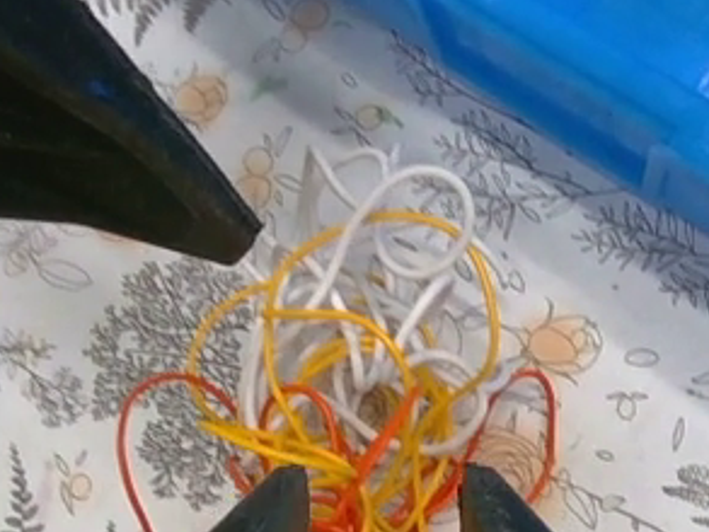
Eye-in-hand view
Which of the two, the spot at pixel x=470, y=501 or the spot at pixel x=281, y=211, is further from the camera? the spot at pixel x=281, y=211
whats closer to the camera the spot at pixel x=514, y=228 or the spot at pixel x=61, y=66 the spot at pixel x=61, y=66
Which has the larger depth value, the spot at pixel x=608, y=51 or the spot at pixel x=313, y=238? the spot at pixel x=313, y=238
